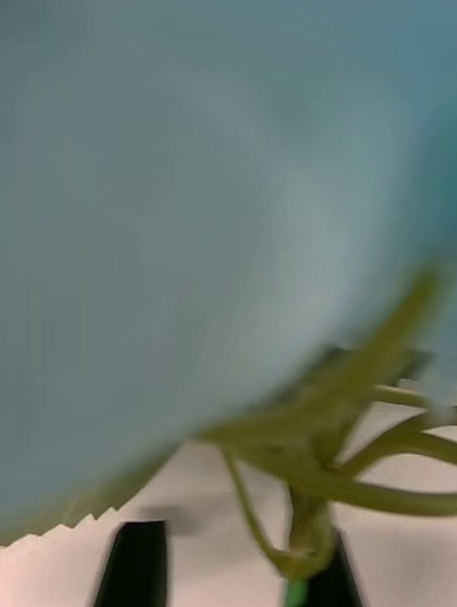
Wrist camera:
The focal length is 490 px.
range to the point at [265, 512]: 10 centimeters
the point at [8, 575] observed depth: 12 centimeters
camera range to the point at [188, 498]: 10 centimeters
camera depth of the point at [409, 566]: 12 centimeters
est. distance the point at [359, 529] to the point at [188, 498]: 4 centimeters
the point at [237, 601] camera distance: 12 centimeters
